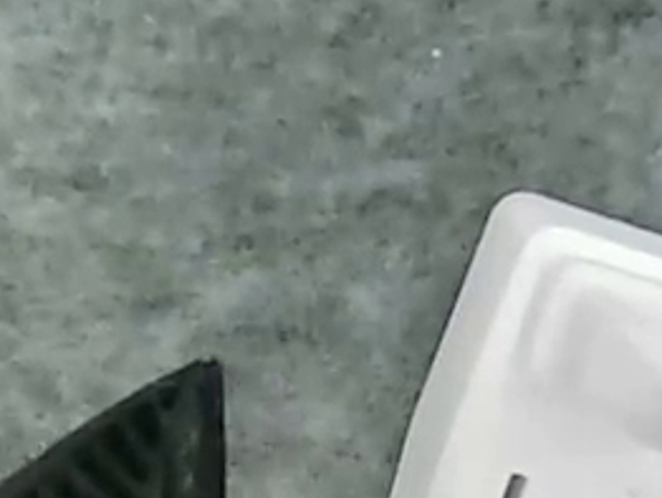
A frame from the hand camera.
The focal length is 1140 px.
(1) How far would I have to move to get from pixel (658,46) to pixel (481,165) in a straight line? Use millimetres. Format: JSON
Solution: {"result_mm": 25}
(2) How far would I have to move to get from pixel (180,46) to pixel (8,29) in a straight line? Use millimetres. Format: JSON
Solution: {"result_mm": 20}
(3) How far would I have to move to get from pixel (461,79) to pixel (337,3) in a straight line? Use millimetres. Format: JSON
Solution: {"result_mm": 17}
